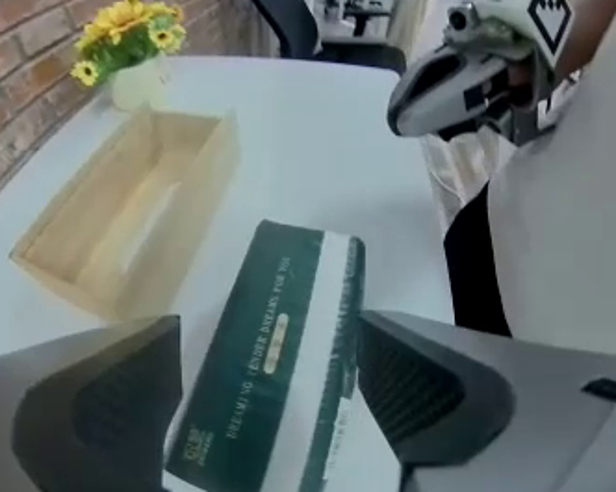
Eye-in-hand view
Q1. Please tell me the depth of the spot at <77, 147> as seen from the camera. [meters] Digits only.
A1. 0.326

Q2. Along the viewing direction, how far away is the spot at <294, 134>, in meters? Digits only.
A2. 0.372

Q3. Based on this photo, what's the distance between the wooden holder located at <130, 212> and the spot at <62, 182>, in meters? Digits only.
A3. 0.140

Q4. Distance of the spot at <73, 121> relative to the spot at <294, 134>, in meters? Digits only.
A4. 0.398

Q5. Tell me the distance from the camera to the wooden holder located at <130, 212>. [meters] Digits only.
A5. 0.280

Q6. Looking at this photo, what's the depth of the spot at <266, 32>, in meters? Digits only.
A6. 1.443

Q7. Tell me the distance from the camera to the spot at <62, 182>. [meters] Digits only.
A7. 0.291

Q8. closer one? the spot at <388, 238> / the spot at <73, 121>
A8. spot at <388, 238>

